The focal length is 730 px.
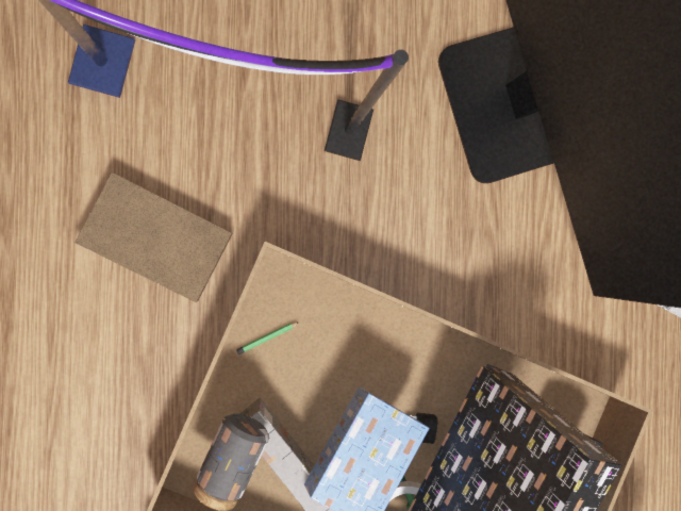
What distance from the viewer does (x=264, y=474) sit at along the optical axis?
1102mm

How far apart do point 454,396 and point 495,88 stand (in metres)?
0.479

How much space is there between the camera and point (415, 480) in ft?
3.697

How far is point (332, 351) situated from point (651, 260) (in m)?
0.479

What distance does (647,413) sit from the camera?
1043 millimetres

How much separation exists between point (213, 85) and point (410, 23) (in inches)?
12.42

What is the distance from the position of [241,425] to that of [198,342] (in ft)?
0.596

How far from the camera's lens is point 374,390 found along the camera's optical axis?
3.671 ft

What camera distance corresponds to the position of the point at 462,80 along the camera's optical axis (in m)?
1.122

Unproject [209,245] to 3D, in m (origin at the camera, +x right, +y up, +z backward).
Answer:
(-0.190, 0.015, -1.056)

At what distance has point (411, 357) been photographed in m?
1.125

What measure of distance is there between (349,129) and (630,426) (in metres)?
0.596

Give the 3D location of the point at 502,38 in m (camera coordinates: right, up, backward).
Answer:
(0.250, 0.334, -1.129)

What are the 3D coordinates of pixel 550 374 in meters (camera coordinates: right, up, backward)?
(0.329, -0.186, -1.148)

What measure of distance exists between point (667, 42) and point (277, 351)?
0.673 meters

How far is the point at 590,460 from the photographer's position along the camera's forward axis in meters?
0.791

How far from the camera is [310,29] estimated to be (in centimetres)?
110.7

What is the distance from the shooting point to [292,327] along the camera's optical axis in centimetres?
109.6
